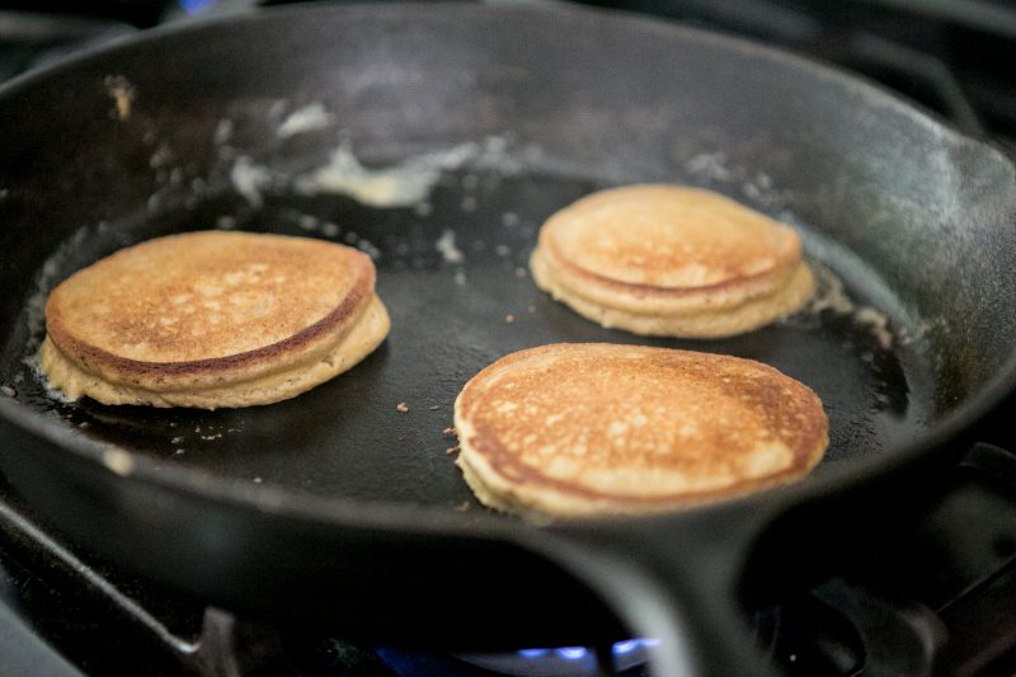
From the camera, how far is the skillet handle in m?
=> ~0.305 meters
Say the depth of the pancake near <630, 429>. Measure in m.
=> ~0.410 meters
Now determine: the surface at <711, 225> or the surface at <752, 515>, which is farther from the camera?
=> the surface at <711, 225>
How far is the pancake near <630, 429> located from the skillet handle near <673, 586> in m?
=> ~0.108 meters
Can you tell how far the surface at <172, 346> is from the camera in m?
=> ~0.453 meters
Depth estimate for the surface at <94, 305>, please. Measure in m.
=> ~0.473 meters
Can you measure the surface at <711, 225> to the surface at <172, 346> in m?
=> ~0.197 meters
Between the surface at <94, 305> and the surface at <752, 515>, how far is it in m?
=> ~0.247 meters
